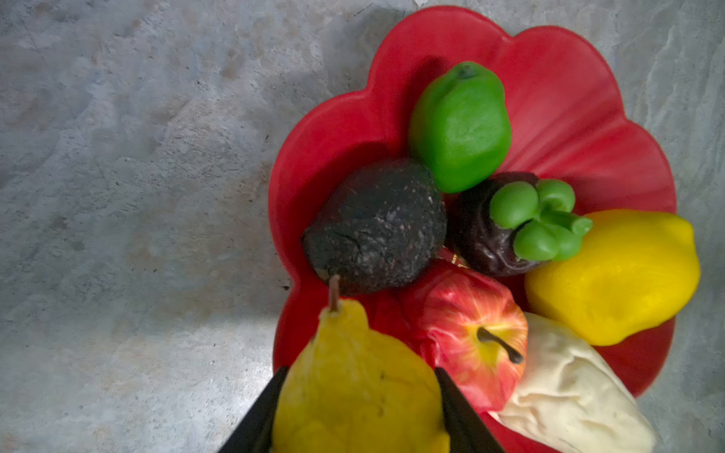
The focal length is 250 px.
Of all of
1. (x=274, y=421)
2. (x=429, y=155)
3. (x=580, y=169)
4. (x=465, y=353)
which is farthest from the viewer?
(x=580, y=169)

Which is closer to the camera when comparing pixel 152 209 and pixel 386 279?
pixel 386 279

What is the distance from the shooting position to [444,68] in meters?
0.138

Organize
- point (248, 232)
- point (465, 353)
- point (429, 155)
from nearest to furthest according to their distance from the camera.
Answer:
point (465, 353), point (429, 155), point (248, 232)

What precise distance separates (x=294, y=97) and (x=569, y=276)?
188 millimetres

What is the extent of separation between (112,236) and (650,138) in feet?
1.030

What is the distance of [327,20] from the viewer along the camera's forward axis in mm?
161

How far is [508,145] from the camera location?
0.130 metres

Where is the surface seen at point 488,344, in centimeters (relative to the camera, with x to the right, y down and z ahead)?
(5.6, 4.5, 10.9)

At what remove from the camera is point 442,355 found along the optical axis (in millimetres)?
103

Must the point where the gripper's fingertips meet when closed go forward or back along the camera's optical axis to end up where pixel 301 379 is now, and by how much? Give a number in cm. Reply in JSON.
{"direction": "back", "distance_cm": 2.8}

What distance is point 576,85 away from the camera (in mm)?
153

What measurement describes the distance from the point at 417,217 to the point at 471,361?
6.0 cm

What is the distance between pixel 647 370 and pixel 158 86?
332mm

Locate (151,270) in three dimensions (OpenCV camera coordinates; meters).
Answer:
(-0.112, 0.019, 0.139)

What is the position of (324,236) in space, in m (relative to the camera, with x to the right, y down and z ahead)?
(-0.013, 0.001, 0.101)

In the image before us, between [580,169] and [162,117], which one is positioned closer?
[162,117]

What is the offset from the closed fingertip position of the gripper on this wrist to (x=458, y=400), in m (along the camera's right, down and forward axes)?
(0.031, -0.004, -0.018)

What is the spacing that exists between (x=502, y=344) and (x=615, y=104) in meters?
0.154

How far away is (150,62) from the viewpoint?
139 millimetres

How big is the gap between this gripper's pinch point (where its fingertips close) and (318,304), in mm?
35

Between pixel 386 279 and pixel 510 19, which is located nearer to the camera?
pixel 386 279

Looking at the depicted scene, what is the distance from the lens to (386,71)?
0.121 metres

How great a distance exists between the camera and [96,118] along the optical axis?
0.133 metres

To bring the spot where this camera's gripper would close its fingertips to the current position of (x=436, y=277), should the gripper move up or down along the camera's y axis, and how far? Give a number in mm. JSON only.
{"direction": "up", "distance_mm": 31}

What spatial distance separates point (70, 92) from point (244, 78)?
0.085 m

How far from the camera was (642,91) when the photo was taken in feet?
0.747
